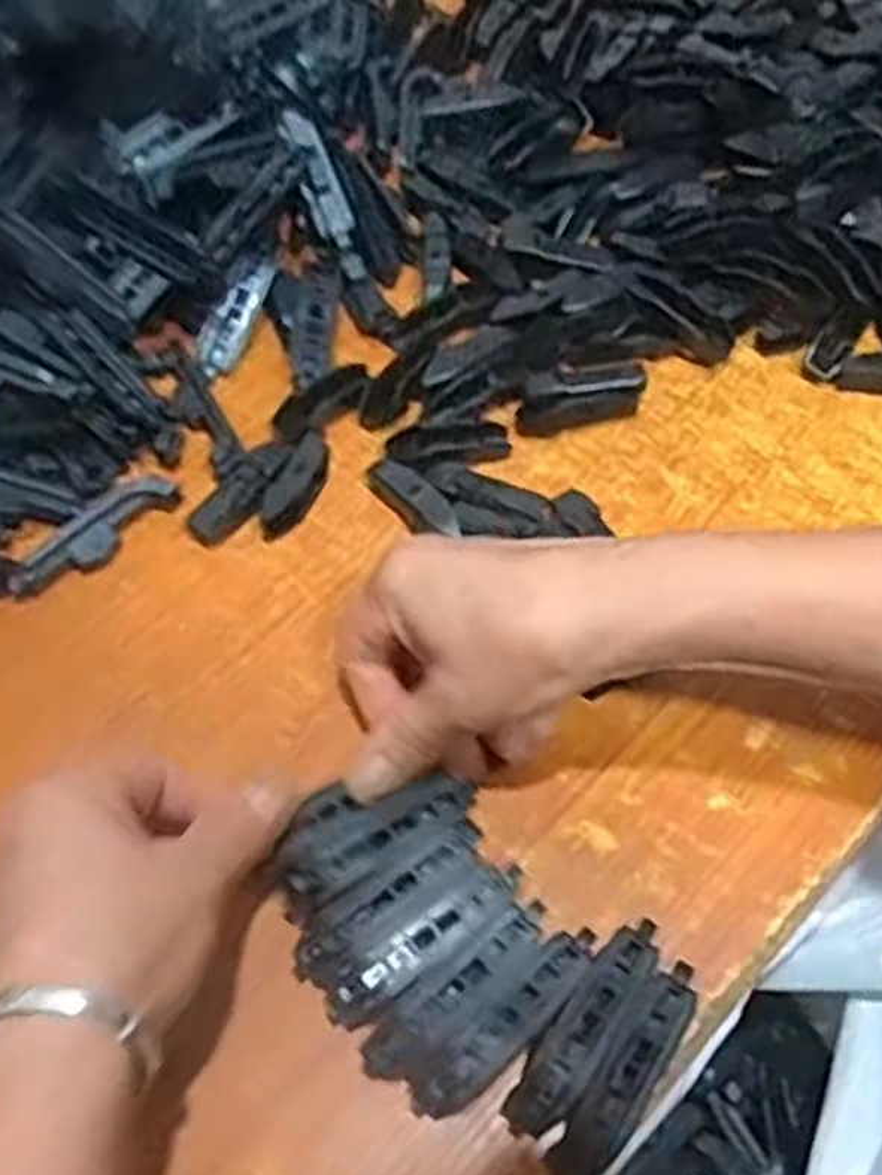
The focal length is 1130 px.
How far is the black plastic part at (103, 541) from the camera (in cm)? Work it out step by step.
Edge pixels: (19, 596), (165, 478)
Physical size ≈ 7.5 cm
Size in pixels = √((165 − 19)² + (596 − 478)²) = 188 px
Depth = focal length × physical size ÷ size in pixels = 1130 × 7.5 ÷ 188 = 45.1 cm
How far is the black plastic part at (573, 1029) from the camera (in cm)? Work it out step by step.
Edge pixels: (655, 927), (514, 1132)
Physical size ≈ 8.2 cm
Size in pixels = √((655 − 514)² + (1132 − 927)²) = 249 px
Depth = focal length × physical size ÷ size in pixels = 1130 × 8.2 ÷ 249 = 37.2 cm
